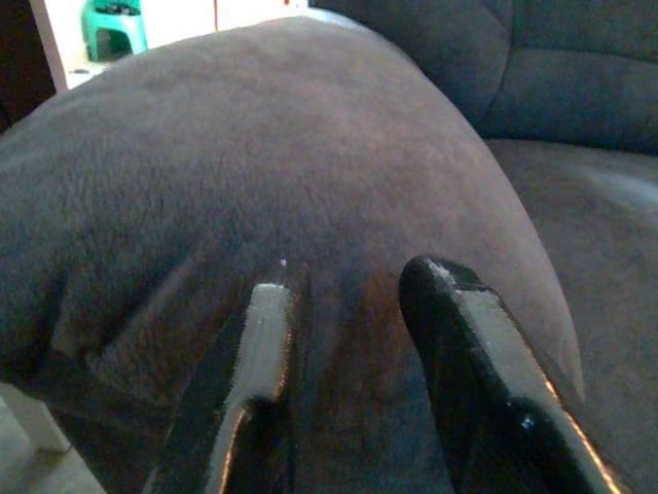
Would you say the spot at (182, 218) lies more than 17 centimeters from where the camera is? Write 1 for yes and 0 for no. 0
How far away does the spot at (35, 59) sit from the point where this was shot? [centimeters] 81 centimeters
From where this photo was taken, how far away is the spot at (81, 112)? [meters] 0.14 meters
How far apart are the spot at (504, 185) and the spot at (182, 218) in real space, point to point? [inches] 6 inches
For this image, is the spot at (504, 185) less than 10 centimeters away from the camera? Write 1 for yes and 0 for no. 0
